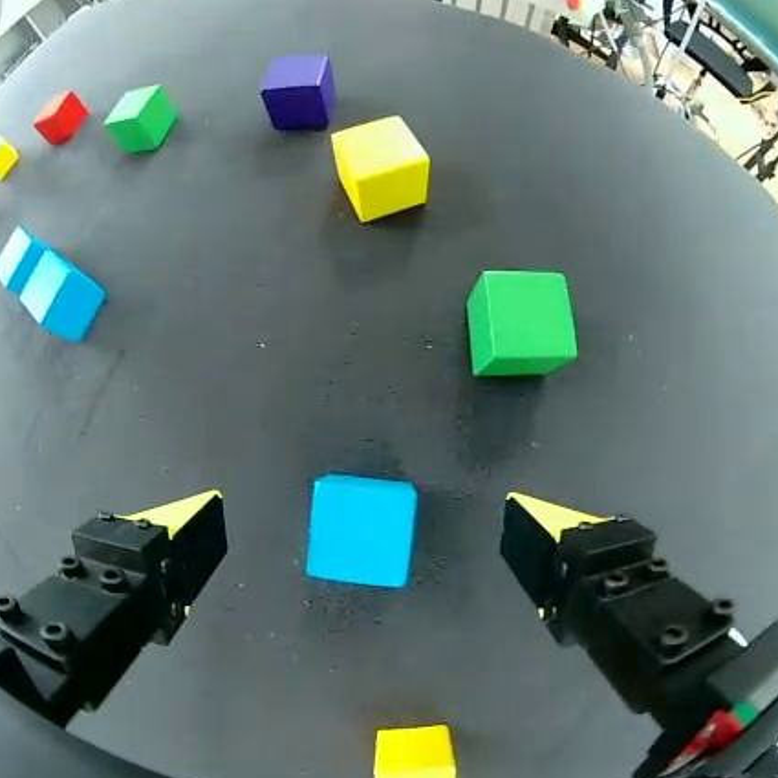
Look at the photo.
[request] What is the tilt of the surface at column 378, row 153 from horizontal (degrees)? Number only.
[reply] 2
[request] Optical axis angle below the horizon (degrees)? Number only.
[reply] 82
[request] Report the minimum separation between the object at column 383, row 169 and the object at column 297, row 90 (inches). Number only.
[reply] 1.4
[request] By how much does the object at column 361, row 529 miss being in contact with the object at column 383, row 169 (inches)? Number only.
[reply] 3.9
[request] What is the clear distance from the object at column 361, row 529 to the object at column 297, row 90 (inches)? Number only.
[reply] 6.5
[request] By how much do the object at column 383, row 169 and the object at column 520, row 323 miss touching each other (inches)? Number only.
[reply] 1.9
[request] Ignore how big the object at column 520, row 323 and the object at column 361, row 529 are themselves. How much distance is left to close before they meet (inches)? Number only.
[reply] 1.8
